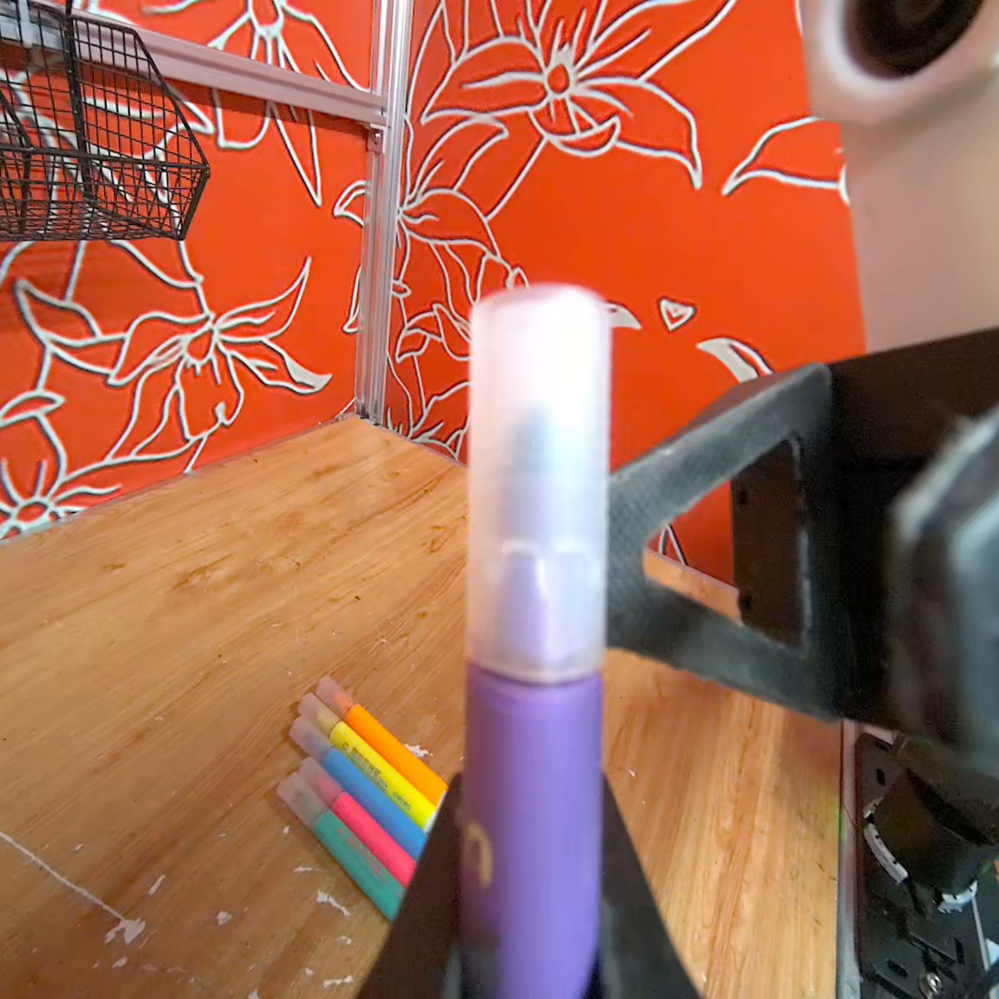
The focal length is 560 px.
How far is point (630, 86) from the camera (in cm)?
61.2
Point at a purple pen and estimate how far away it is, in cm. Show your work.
Position in the image: (543, 345)
Edge pixels: (467, 641), (604, 643)
Apparent size = √((604 − 467)² + (643 − 641)²) = 137 px
True size ≈ 1.4 cm
Distance = focal length × true size ÷ apparent size = 560 × 1.4 ÷ 137 = 5.7 cm
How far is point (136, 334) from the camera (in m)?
0.581
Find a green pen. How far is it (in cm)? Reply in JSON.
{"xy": [344, 844], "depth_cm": 33.9}
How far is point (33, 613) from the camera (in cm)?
44.9
